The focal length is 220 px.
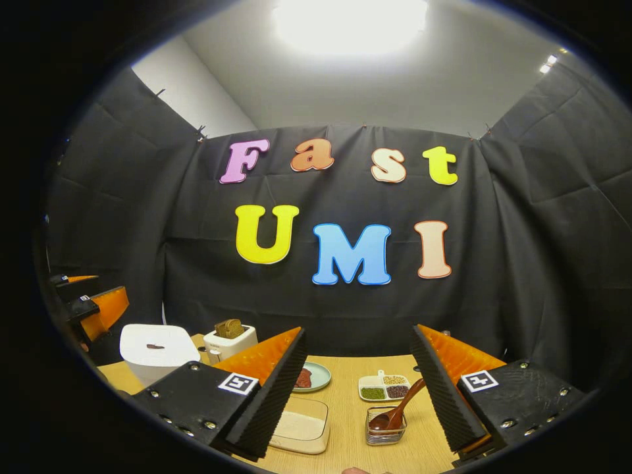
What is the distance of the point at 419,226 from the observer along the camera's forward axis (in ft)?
2.99

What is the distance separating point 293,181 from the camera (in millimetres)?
1070

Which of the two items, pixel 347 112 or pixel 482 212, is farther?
pixel 347 112

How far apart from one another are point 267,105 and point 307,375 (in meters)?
3.19

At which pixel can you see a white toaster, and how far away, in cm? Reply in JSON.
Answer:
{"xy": [226, 345], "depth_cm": 52.6}

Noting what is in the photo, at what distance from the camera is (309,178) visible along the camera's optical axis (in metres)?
1.06

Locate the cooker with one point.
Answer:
[155,351]

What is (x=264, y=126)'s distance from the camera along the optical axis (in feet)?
8.96

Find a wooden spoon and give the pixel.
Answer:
(399, 408)

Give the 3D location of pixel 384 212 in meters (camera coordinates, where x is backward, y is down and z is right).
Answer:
(-0.962, -0.136, 0.326)

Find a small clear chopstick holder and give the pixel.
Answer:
[386, 435]

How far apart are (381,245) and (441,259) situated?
303mm

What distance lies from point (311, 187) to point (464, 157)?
0.95m

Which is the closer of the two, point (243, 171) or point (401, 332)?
point (401, 332)

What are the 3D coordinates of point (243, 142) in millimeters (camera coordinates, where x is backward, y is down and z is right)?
(-1173, -675, -494)

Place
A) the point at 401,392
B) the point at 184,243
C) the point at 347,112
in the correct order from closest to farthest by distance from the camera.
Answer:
the point at 401,392 → the point at 184,243 → the point at 347,112

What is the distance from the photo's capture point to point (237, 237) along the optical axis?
1012 mm

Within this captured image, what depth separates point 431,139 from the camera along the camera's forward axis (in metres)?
1.04

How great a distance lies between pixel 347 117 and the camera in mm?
2346

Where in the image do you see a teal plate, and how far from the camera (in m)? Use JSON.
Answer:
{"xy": [316, 376], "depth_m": 0.566}

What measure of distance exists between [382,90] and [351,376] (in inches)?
109.69

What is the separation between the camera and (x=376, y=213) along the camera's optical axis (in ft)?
3.17
